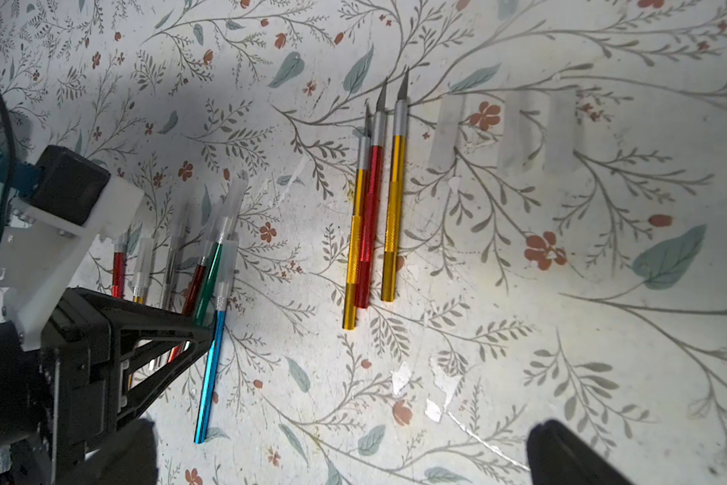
Prompt: left/right distance from the fingertips to the bare knives at pixel (372, 218)
Answer in a sentence.
Response: To be in line with the bare knives at pixel (372, 218), the fingertips should slide 0.5 inches to the right.

Prompt: What's the approach-axis offset to the bare knives at pixel (372, 218) from the fingertips? Answer in a sentence.
Response: The approach-axis offset between the TCP and the bare knives at pixel (372, 218) is 6.0 inches.

